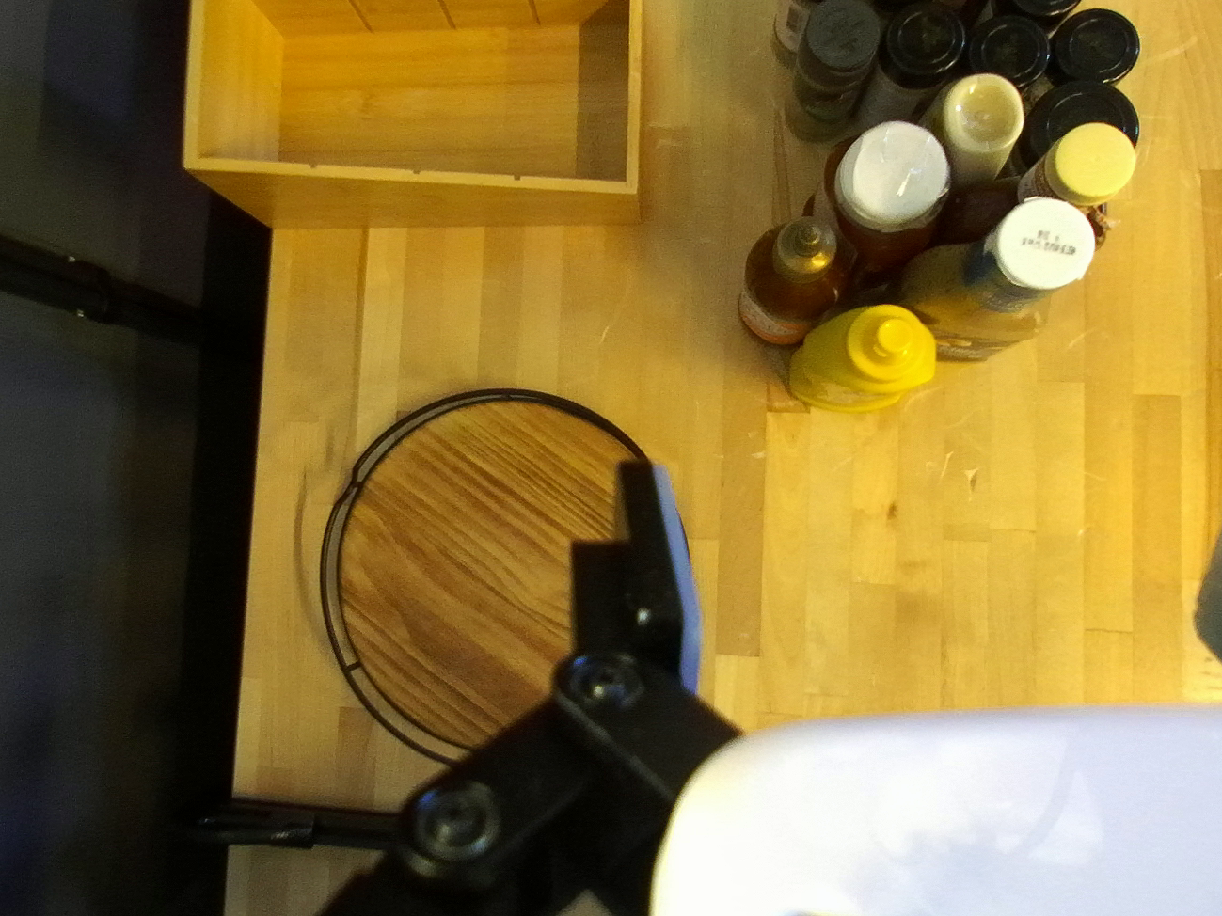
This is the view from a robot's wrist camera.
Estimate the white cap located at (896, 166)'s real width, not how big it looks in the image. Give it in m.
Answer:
Probably around 0.054 m.
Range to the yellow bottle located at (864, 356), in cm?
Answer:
Maybe 51.7 cm.
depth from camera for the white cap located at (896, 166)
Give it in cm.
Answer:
Its depth is about 51.1 cm.
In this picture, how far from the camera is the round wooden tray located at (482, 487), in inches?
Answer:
Roughly 25.8 in.
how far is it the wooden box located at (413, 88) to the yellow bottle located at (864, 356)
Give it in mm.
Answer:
That's roughly 378 mm.
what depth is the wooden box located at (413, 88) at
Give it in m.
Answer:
Estimated at 0.701 m.
